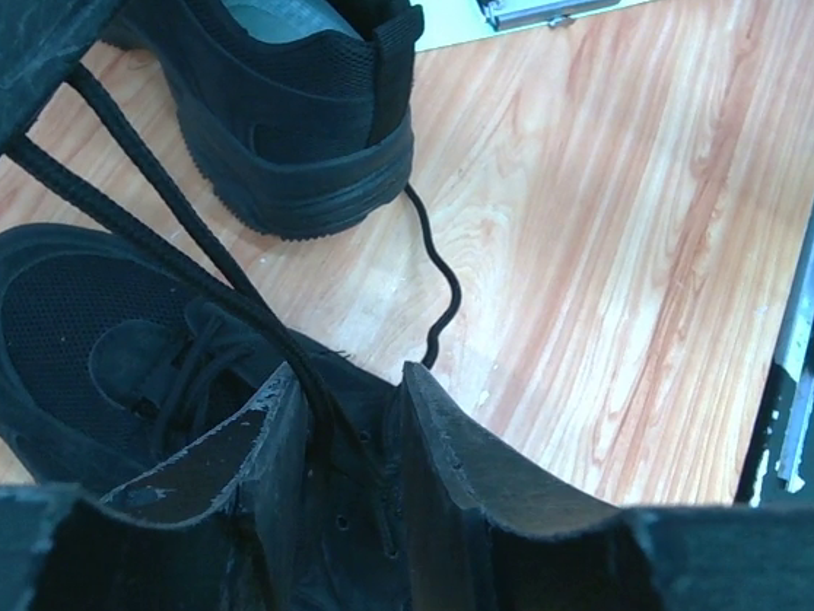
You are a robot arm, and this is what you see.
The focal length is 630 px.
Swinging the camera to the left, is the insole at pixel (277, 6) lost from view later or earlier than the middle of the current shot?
later
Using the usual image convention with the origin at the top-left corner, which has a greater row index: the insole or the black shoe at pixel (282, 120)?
the black shoe
